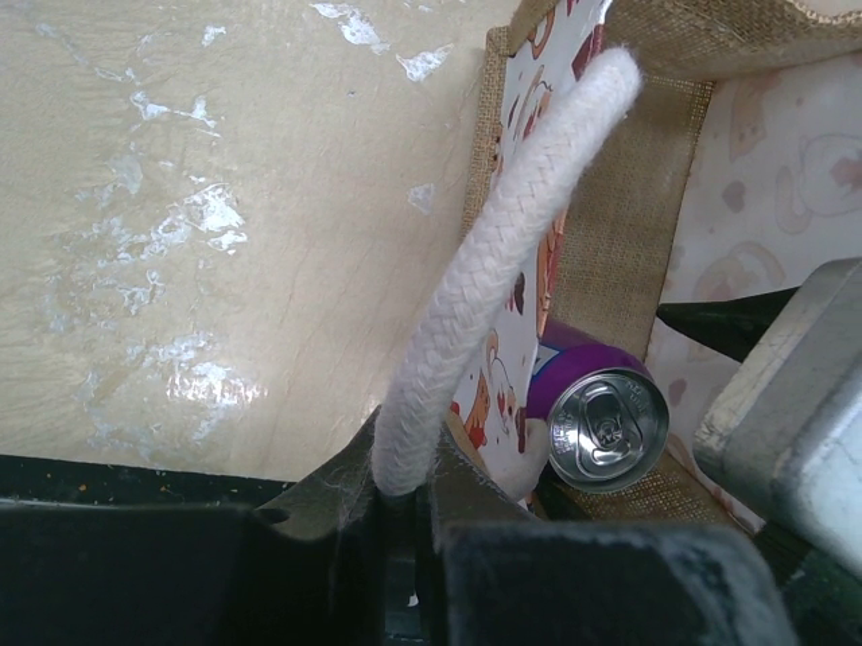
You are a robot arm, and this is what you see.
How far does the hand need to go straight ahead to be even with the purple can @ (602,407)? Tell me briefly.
I'd say 3.3 centimeters.

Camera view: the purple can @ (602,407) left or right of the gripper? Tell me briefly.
Right.

